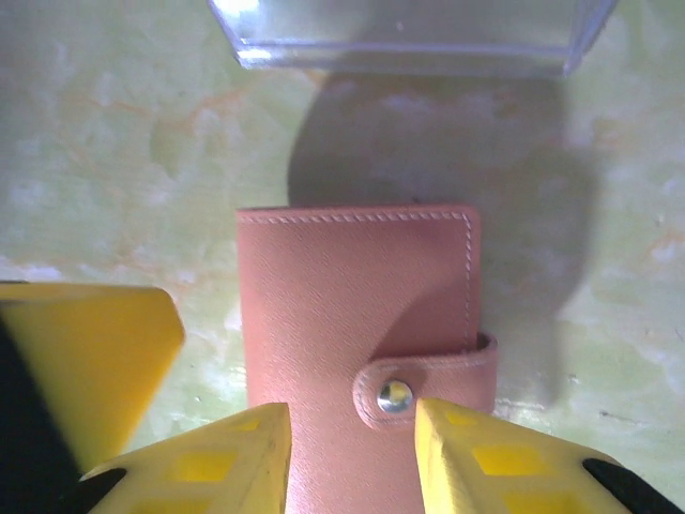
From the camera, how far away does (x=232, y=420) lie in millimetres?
81

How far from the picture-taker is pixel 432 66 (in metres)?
0.128

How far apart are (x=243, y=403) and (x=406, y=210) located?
3.86 inches

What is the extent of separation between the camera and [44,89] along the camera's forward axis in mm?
151

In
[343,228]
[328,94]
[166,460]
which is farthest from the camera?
[328,94]

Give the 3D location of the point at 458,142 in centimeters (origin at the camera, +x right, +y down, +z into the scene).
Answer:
(3.6, -3.6, 13.1)

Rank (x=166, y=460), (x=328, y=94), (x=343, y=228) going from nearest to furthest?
(x=166, y=460), (x=343, y=228), (x=328, y=94)

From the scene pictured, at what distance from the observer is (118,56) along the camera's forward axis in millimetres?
145

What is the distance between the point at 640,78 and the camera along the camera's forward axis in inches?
4.71

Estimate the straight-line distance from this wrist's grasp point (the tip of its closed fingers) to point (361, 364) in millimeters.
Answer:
26

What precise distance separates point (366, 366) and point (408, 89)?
0.086 metres

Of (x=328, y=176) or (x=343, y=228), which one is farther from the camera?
(x=328, y=176)

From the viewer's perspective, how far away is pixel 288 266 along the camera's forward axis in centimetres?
11.6

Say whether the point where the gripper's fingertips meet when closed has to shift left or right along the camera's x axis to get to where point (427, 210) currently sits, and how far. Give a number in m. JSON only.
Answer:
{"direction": "right", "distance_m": 0.021}

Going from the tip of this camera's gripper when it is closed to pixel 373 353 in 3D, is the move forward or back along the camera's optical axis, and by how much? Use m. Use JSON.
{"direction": "forward", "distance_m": 0.025}

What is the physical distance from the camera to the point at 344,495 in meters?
0.126

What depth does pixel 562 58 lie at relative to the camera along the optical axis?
121 millimetres

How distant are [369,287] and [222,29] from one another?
99mm

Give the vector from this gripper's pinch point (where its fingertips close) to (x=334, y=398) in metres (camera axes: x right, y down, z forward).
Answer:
(-0.005, 0.004, 0.027)

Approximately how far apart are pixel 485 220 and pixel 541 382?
58 mm

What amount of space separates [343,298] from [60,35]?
139 mm

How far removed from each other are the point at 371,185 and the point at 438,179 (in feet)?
0.070

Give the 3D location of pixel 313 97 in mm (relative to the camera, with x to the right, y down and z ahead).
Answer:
(-11, -52, 136)

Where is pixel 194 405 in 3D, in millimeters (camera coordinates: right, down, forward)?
(-59, 58, 162)

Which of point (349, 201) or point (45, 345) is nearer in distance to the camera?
point (45, 345)

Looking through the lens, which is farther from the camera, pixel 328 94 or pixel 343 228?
pixel 328 94

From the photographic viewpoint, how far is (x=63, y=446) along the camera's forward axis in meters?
0.068
